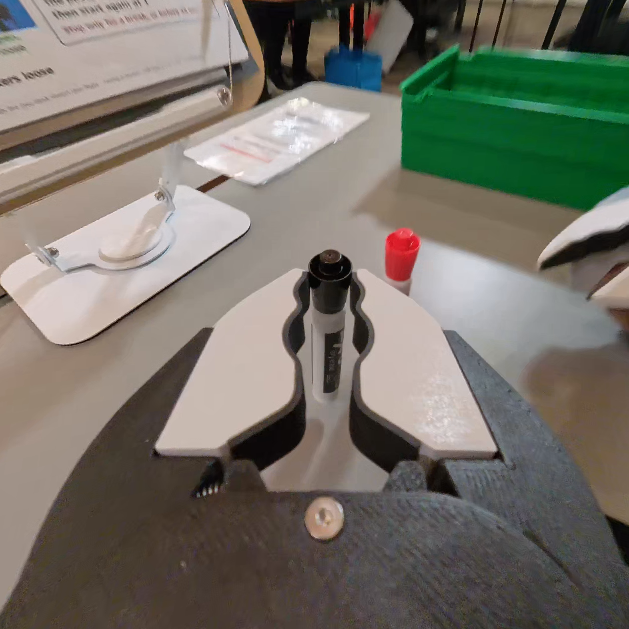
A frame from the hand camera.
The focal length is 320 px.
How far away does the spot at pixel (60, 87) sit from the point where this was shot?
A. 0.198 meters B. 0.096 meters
A
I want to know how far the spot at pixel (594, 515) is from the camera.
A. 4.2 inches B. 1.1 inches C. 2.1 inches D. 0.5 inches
C
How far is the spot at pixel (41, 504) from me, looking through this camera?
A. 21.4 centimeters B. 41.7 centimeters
A
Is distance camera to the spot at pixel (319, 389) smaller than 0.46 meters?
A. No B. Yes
B
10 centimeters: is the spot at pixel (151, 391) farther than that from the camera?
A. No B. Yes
A
